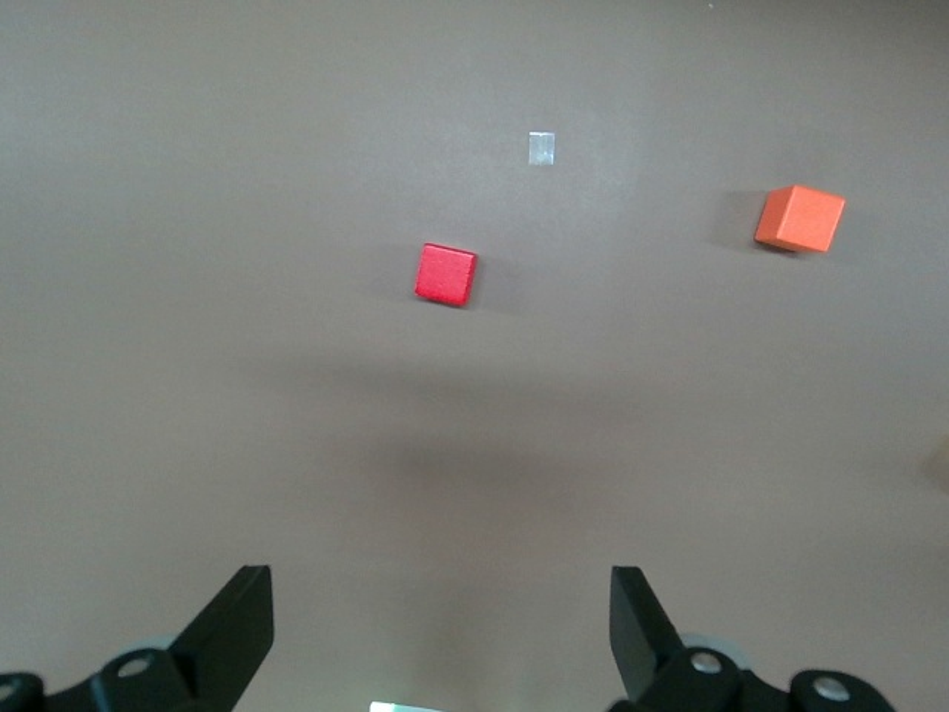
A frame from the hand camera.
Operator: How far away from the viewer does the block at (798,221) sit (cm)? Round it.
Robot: Roughly 51 centimetres from the viewpoint.
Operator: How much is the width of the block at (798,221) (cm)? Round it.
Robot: Just about 6 centimetres.
